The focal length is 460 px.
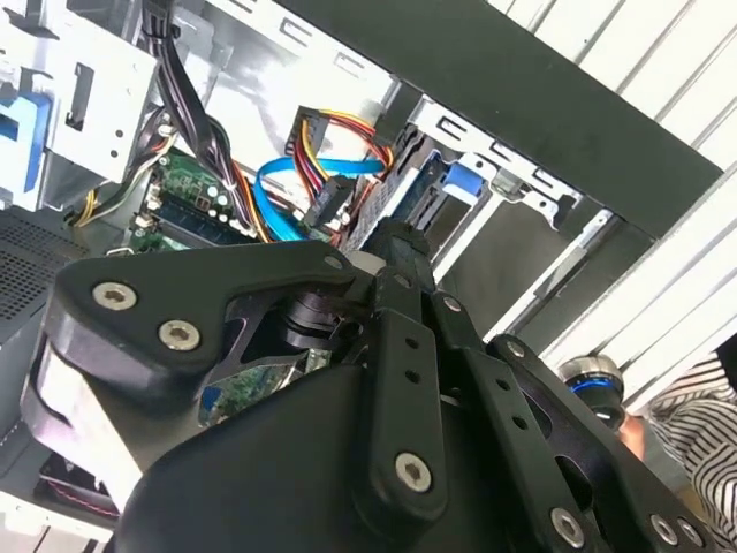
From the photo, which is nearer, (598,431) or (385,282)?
(598,431)

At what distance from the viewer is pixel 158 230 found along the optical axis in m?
0.374

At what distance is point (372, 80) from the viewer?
0.566 feet

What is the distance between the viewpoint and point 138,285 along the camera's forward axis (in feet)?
0.248

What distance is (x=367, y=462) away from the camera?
0.062m

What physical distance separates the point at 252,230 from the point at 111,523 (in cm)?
25.0

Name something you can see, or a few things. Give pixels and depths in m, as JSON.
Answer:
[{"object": "striped sleeve", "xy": [691, 426], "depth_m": 0.723}]

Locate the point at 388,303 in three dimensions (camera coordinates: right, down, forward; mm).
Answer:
(5, 7, 111)

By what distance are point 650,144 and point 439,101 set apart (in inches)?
3.33

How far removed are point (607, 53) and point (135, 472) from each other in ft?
1.236

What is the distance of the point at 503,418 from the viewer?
0.271ft

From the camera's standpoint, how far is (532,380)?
0.109 m

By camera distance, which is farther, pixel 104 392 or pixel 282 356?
pixel 282 356

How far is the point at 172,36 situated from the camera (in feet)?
0.667

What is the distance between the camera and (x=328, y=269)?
11.2 centimetres

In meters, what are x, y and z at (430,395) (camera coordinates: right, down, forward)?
(0.011, 0.021, 0.079)

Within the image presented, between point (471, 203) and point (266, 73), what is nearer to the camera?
point (471, 203)
